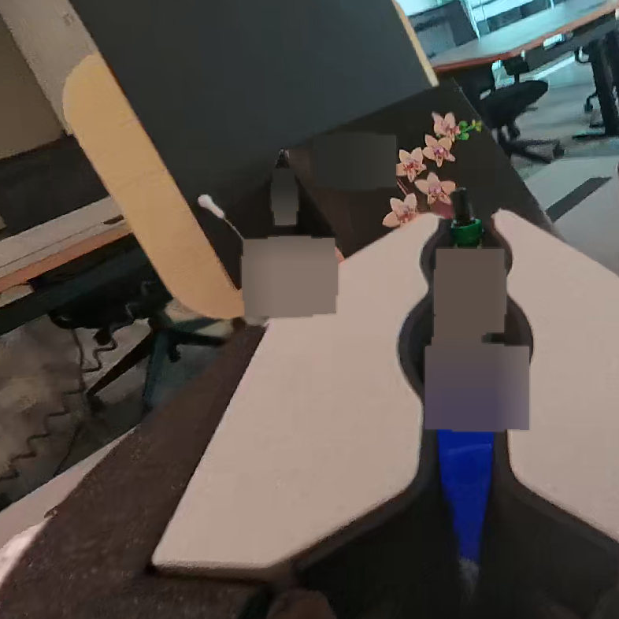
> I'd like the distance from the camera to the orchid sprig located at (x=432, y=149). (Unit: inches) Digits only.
21.5
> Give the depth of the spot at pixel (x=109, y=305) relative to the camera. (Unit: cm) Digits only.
227.9
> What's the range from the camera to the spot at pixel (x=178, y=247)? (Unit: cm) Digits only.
55.2
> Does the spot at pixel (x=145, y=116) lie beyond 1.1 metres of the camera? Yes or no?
No.
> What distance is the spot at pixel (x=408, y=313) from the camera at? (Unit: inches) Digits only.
3.9
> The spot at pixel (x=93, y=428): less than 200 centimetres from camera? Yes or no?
No.
